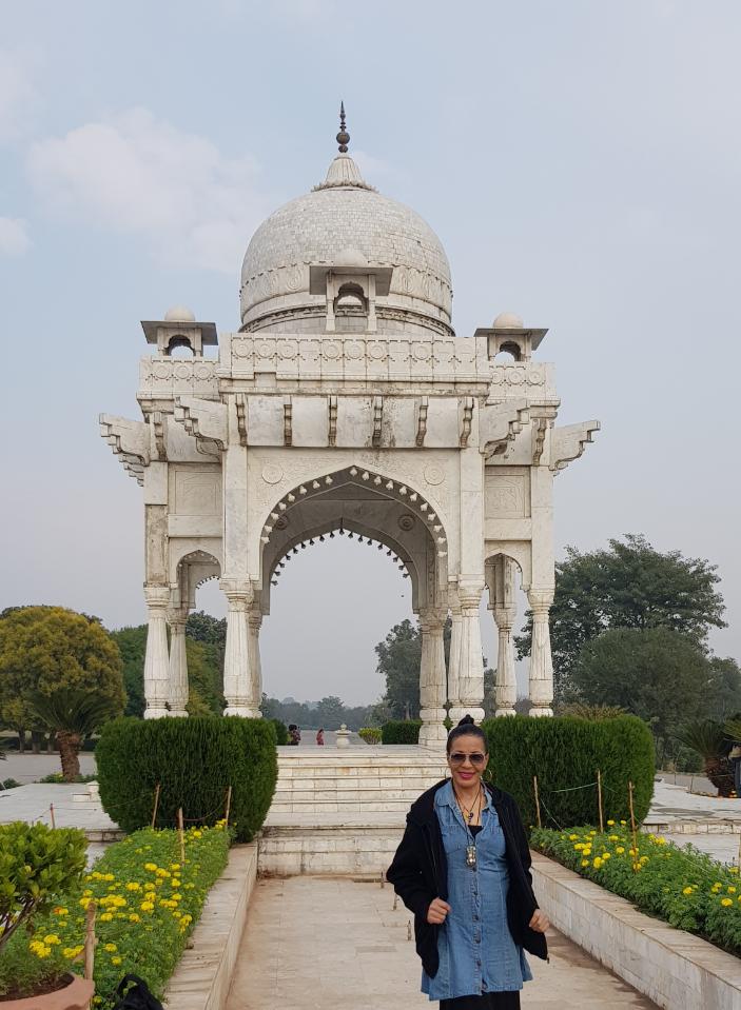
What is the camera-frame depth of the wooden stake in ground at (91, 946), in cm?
421.1
